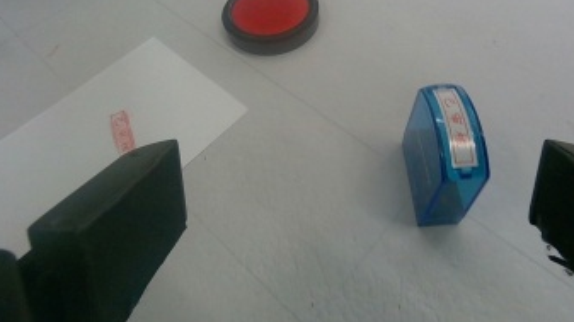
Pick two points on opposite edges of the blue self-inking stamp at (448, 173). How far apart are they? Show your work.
Physical size: about 6.6 cm
Endpoints: (432, 85), (458, 221)
Apparent size = sqrt((458 - 432)^2 + (221 - 85)^2) = 138 px
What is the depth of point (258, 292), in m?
0.174
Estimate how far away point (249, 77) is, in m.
0.244
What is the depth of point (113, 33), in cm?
27.5
